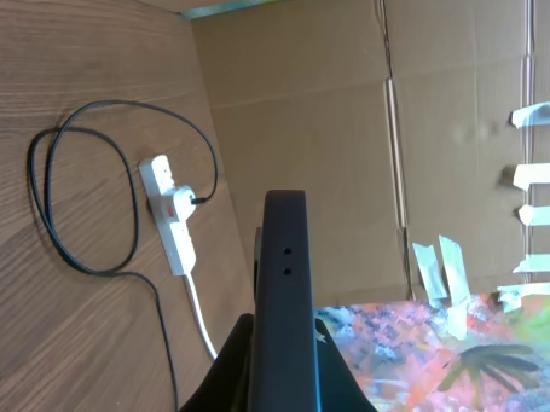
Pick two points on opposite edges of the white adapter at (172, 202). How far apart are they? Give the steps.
Real span ≈ 20.2 cm
Edge pixels: (157, 157), (194, 265)
Span in pixels = √((194 − 157)² + (265 − 157)²) = 114 px
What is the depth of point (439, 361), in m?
1.167
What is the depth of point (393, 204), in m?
1.009
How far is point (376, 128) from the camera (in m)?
0.949
